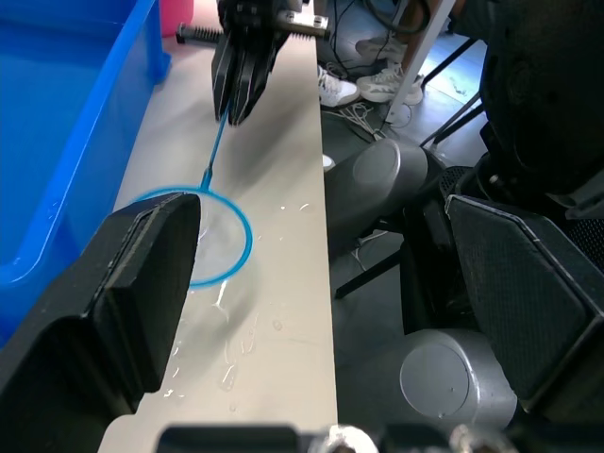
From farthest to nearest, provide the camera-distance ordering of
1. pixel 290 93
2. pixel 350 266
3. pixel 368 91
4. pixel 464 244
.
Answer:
pixel 368 91
pixel 350 266
pixel 290 93
pixel 464 244

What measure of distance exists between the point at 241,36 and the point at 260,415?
0.24m

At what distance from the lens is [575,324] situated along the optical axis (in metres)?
0.06

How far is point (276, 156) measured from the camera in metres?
0.30

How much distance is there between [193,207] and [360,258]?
0.94 metres

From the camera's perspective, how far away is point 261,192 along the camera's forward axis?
0.27 meters

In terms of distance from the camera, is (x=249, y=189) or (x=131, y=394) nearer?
(x=131, y=394)

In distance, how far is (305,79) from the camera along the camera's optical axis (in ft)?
1.26

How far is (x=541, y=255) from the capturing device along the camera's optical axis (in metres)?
0.07

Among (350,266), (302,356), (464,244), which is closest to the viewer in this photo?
(464,244)

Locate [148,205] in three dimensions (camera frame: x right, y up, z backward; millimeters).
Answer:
(-32, 4, -77)

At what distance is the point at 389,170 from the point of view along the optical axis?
0.45 meters

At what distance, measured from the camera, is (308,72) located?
394 millimetres

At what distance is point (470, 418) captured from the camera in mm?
290

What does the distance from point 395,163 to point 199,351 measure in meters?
0.33

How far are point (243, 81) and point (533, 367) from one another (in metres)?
0.24

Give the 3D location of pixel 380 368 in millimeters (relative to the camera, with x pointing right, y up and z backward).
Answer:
(80, -142, -366)

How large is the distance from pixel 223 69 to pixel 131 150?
0.297 ft

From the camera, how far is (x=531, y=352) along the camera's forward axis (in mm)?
67

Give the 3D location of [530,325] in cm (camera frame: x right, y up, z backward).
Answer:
(4.3, -1.8, -6.7)

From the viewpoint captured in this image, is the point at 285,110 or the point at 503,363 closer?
the point at 503,363

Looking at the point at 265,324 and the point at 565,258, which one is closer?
the point at 565,258

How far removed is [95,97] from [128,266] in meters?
0.18
